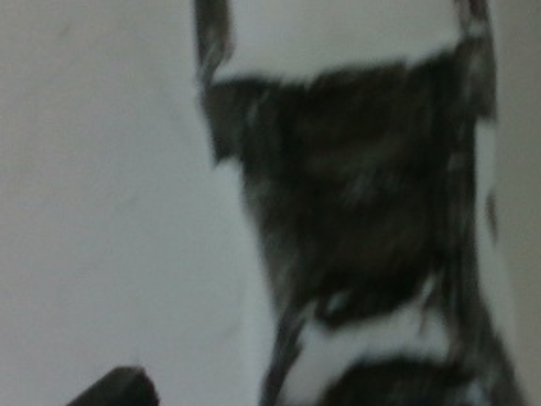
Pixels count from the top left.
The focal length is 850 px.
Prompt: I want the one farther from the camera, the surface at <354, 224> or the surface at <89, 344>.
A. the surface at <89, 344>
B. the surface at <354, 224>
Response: A. the surface at <89, 344>

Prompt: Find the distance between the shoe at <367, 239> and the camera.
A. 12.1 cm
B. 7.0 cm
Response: A. 12.1 cm

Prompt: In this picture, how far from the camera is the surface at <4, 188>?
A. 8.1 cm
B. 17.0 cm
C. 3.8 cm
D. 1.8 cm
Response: B. 17.0 cm

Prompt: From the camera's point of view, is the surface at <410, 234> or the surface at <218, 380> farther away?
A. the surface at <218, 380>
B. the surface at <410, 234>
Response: A. the surface at <218, 380>

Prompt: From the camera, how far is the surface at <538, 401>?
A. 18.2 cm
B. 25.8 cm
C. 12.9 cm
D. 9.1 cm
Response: A. 18.2 cm

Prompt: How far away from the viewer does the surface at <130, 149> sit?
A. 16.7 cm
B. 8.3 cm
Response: A. 16.7 cm

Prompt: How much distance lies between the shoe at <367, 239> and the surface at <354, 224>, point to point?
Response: 0.3 cm

